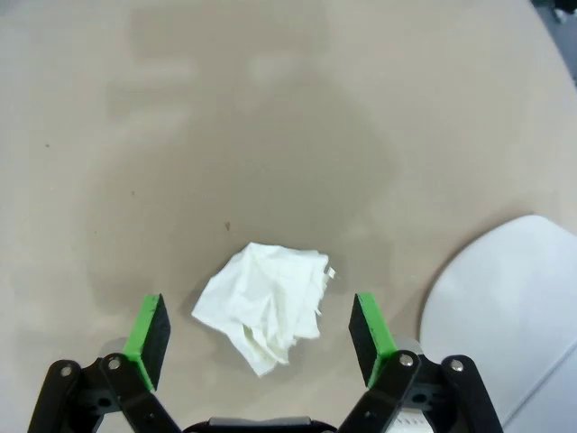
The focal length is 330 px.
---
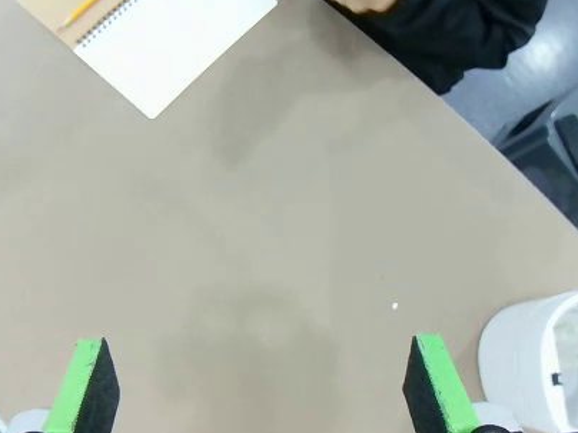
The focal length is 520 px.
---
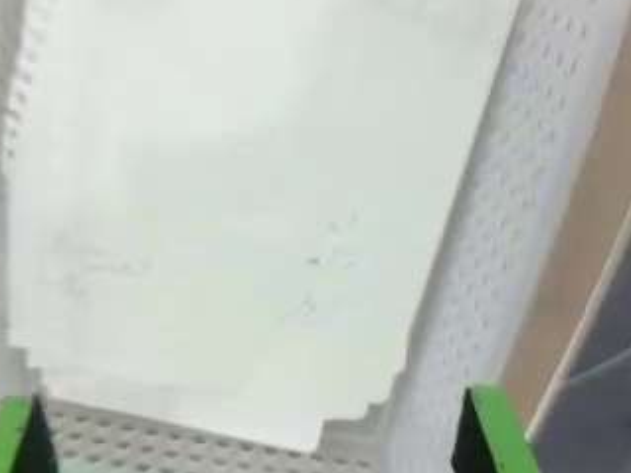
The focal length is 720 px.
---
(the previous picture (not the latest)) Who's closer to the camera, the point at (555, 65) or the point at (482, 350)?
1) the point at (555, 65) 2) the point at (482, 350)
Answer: 2) the point at (482, 350)
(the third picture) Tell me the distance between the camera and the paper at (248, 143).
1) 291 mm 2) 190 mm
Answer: 1) 291 mm
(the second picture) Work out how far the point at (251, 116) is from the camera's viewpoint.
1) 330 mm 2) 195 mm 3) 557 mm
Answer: 3) 557 mm
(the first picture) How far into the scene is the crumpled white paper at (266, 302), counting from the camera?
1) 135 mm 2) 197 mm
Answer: 1) 135 mm
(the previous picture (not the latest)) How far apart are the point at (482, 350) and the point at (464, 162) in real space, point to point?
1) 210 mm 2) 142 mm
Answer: 1) 210 mm
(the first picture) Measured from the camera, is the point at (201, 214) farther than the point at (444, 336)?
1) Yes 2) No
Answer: 2) No
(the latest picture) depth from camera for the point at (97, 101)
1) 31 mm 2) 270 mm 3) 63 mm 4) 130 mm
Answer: 2) 270 mm
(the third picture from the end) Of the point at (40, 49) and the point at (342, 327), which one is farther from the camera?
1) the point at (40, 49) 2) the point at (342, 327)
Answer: 2) the point at (342, 327)
